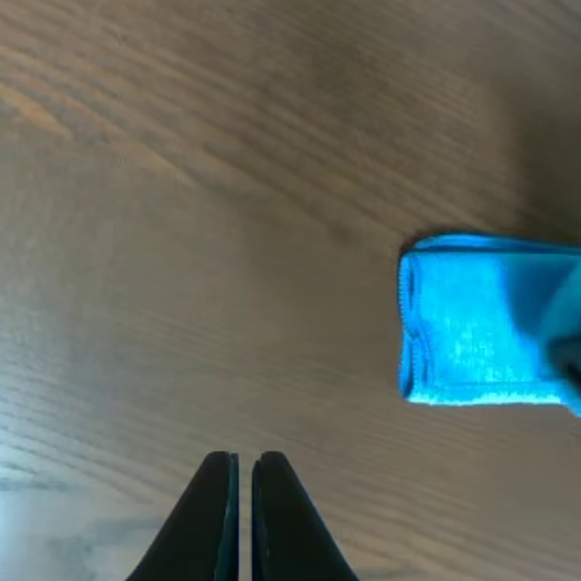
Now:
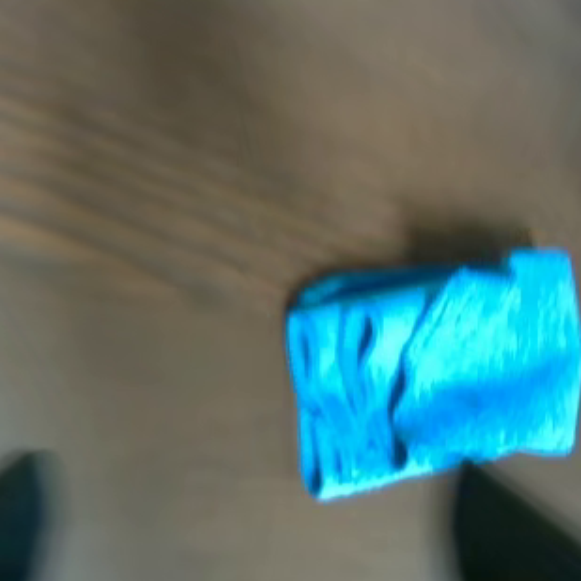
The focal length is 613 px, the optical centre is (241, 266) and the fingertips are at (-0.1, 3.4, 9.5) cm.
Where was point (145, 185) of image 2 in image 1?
[309, 146]
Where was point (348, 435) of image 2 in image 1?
[437, 356]
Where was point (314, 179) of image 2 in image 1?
[438, 159]
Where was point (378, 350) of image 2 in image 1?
[468, 297]
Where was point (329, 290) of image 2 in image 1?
[437, 243]
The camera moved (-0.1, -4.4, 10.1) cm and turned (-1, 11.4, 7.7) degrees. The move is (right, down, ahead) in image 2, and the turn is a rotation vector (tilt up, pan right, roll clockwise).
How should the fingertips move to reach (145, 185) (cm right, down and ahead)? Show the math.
In image 1: (309, 146)
Lens distortion: small
Corrected for the turn = (309, 146) rotated by (1, -11.4, -7.7) degrees = (169, 135)
Shift in y = 135 - 185 = -50 px
Pixels from centre = 135 - 266 = -131 px
Depth = (focal length × move down - pixels from centre × move ahead) / shift = (613 × (-4.4) - (-131) × 10.1) / (-50) = (-2697.2 - (-1323.1)) / (-50) = -1374.1 / (-50) = 27.5 cm
Right of the camera = (x - centre x) × depth / focal length = (145 - 241) × 27.5 / 613 = -4.3 cm
Down from the camera = (y - centre y) × depth / focal length = (185 - 266) × 27.5 / 613 = -3.6 cm
From the fingertips = (right, down, depth) - fingertips = (-4.3, -3.6, 27.5) - (-0.1, 3.4, 9.5) = (-4.2, -7.0, 18.0) cm
Between the fingers? no
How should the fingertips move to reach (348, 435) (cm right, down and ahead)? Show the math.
In image 1: (437, 356)
Lens distortion: small
Corrected for the turn = (437, 356) rotated by (1, -11.4, -7.7) degrees = (318, 324)
Shift in y = 324 - 435 = -111 px
Pixels from centre = 324 - 266 = 58 px
Depth = (focal length × move down - pixels from centre × move ahead) / shift = (613 × (-4.4) - 58 × 10.1) / (-111) = (-2697.2 - 585.8) / (-111) = -3283 / (-111) = 29.6 cm
Right of the camera = (x - centre x) × depth / focal length = (348 - 241) × 29.6 / 613 = 5.2 cm
Down from the camera = (y - centre y) × depth / focal length = (435 - 266) × 29.6 / 613 = 8.2 cm
From the fingertips = (right, down, depth) - fingertips = (5.2, 8.2, 29.6) - (-0.1, 3.4, 9.5) = (5.3, 4.8, 20.1) cm
Between the fingers? no
